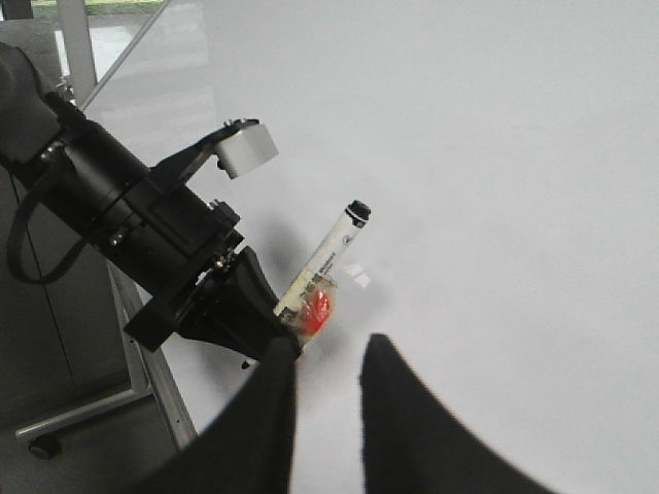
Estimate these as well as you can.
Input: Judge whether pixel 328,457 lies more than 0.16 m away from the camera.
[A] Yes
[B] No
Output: [A]
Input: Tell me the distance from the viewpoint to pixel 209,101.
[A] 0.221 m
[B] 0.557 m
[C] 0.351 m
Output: [B]
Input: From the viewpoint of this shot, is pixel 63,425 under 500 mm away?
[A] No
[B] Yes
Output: [A]
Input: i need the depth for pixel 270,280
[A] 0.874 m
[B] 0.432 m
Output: [B]
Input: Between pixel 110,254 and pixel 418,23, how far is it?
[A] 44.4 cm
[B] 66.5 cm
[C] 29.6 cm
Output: [C]
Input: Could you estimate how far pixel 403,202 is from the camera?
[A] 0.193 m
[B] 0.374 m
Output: [B]
